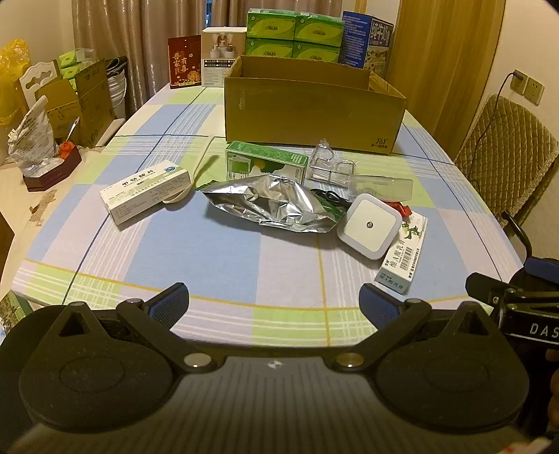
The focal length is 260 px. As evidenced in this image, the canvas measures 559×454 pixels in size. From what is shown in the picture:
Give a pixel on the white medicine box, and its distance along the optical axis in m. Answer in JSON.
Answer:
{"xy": [147, 196], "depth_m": 0.325}

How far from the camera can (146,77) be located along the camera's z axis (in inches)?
54.24

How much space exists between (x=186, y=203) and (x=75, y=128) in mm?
1286

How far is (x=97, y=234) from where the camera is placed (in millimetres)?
310

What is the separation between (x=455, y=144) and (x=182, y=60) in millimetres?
1066

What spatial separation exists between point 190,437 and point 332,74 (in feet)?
2.228

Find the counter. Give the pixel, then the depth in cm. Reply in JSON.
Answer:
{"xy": [224, 258], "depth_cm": 30.6}

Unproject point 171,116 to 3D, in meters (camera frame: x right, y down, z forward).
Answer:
(-0.251, -0.257, 0.566)

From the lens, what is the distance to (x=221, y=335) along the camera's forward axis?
0.242 m

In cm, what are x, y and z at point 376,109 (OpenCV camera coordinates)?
(19.1, -20.8, 42.6)

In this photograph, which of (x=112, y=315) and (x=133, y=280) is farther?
(x=133, y=280)

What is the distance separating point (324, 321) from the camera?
26.1cm

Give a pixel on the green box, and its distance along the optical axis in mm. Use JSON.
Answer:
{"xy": [267, 164], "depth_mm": 345}

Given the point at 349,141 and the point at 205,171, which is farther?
the point at 349,141

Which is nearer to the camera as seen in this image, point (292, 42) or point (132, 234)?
point (132, 234)

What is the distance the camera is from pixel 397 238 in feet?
1.053

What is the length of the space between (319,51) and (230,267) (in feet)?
2.075

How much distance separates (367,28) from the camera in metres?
0.498

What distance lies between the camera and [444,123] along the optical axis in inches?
35.91

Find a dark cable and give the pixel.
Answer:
[332,199]

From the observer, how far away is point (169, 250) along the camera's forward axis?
0.306 m

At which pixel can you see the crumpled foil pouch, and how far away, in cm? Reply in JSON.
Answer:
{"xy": [276, 206], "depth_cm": 31.8}
